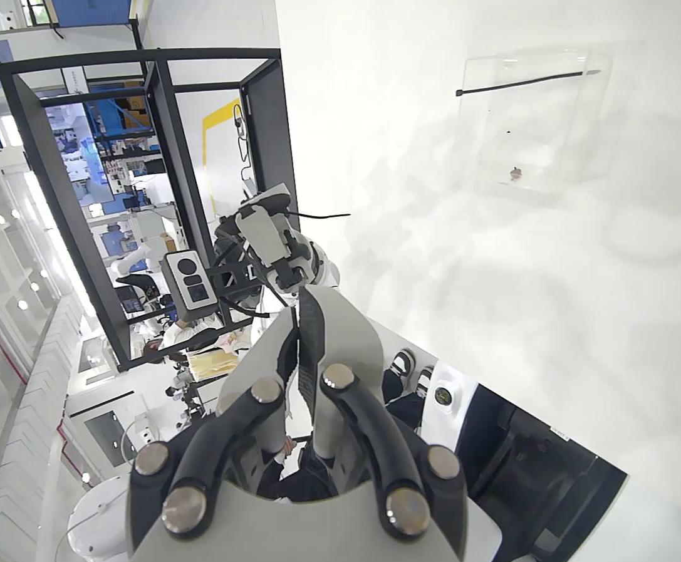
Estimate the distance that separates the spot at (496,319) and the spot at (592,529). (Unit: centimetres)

58.4 cm.

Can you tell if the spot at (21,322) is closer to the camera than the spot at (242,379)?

No.

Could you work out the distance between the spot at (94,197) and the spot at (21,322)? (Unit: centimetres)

221.4 cm.

